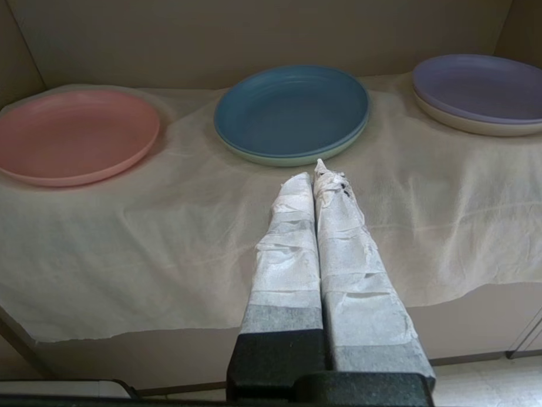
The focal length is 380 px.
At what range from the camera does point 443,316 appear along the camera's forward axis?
0.597m

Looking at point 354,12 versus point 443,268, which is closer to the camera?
point 443,268

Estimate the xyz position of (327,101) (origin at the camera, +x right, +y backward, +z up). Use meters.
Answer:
(0.078, -0.508, 0.137)

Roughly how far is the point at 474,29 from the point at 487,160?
32.6cm

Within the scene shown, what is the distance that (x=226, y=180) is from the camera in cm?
43.3

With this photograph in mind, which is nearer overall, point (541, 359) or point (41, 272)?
point (41, 272)

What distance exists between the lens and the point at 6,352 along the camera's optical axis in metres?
0.526

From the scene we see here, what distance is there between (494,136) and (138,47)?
53.6 centimetres

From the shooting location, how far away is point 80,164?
1.485 ft

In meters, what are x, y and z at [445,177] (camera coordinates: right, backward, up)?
(0.203, -0.432, 0.030)

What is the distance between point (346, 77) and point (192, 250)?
304 mm

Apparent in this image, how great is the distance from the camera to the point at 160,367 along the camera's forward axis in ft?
2.096

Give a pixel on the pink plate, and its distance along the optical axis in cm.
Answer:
(72, 136), 49.7 cm

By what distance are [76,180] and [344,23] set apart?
0.464 meters

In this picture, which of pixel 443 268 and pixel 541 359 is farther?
pixel 541 359

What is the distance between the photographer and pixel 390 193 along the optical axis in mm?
424

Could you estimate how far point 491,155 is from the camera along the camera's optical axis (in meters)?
0.425

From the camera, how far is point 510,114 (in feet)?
1.458
